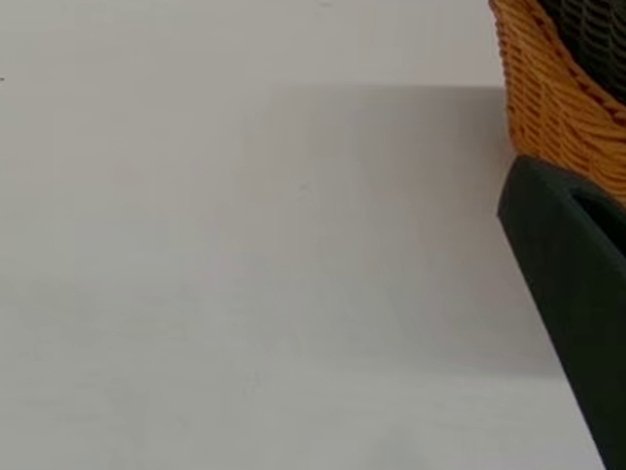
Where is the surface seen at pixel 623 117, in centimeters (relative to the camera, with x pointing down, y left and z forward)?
(-4.3, -11.0, 38.3)

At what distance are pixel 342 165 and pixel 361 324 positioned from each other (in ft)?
0.344

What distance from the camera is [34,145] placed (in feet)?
1.459

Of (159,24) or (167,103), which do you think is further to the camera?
(159,24)

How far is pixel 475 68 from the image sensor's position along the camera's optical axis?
56.2cm

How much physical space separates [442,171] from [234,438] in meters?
0.196

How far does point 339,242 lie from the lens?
43.1cm

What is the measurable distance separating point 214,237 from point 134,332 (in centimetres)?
6.7

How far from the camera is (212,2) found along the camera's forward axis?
580mm

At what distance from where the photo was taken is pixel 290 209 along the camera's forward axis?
1.447 ft

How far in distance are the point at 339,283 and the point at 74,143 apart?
0.478 ft

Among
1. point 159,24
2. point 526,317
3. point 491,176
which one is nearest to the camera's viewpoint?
point 526,317

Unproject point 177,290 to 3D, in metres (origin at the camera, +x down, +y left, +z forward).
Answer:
(0.023, 0.056, 0.389)

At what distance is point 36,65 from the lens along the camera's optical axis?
19.55 inches

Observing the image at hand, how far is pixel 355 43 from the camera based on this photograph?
0.567 metres

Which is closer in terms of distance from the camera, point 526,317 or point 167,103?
point 526,317

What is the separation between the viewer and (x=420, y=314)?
0.406 metres

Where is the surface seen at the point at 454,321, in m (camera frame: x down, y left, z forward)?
(0.035, -0.054, 0.407)

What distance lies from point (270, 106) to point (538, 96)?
0.135m

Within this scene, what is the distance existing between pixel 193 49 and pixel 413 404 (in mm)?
256

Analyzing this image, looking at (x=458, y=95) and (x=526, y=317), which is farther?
(x=458, y=95)

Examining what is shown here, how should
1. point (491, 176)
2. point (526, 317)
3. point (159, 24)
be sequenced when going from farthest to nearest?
point (159, 24) > point (491, 176) > point (526, 317)

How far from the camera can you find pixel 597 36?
388 mm
